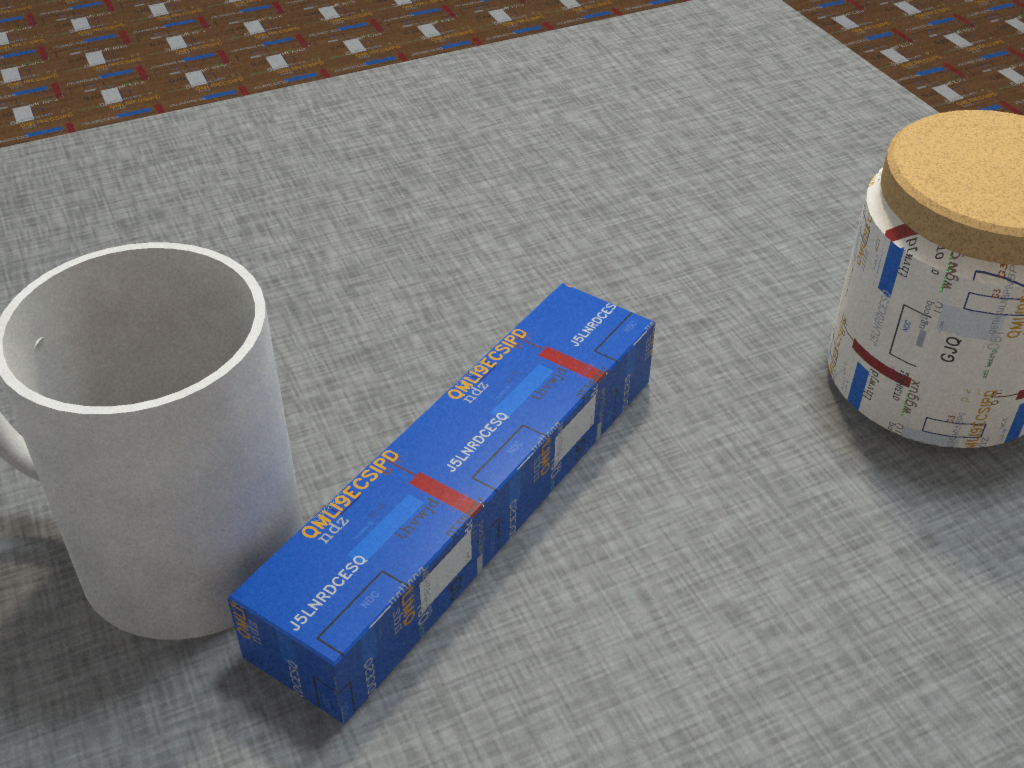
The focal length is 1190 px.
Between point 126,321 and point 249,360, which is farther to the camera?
point 126,321

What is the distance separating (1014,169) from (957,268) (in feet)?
0.15

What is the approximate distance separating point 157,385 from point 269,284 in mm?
127

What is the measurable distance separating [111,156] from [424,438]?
29.5 cm

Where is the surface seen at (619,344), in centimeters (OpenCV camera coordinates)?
(4.1, -1.5, 45.7)

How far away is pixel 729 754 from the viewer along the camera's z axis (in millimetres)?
368

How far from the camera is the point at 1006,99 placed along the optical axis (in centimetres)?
219.0

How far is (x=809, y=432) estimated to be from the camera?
1.542 feet

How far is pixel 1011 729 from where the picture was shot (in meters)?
0.37

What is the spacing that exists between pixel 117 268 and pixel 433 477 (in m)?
0.12

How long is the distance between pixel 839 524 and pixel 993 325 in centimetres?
8.9

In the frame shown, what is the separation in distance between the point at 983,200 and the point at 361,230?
283 millimetres

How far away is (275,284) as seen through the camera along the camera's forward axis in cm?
53.7

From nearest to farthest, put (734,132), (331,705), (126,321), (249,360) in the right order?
1. (249,360)
2. (331,705)
3. (126,321)
4. (734,132)

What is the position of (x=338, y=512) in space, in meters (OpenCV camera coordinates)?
(-0.057, 0.043, 0.394)

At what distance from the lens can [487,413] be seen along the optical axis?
16.88 inches

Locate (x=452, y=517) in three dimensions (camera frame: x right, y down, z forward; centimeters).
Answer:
(-2.0, 4.4, 39.3)

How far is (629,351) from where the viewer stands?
45.6 cm

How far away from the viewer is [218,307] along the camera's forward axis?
0.39 m

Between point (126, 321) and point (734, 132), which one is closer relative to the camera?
point (126, 321)

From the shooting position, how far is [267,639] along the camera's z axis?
37.0cm

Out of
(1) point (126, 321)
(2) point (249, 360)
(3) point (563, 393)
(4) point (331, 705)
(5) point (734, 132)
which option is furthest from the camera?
(5) point (734, 132)
